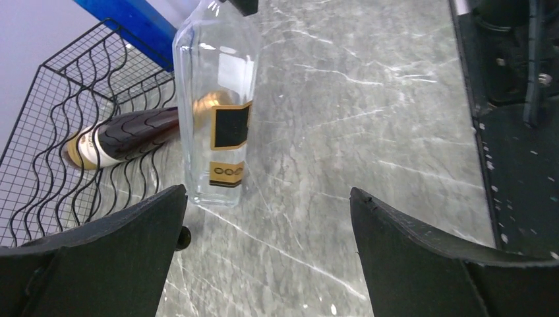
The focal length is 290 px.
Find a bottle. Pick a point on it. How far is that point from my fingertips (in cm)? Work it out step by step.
Where the fingertips would meet: pixel (267, 193), depth: about 14.9 cm
Bottle: pixel (216, 43), depth: about 20.5 cm
Ahead = object depth - fingertip depth = 20.5 - 14.9 = 5.6 cm
Right of the fingertips: about -3.9 cm
Down from the fingertips: about -10.2 cm
Distance = sqrt(ahead^2 + right^2 + down^2) = sqrt(5.6^2 + (-3.9)^2 + (-10.2)^2) = 12.3 cm
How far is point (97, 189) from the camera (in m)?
0.52
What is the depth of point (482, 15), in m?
0.28
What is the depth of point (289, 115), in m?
0.38
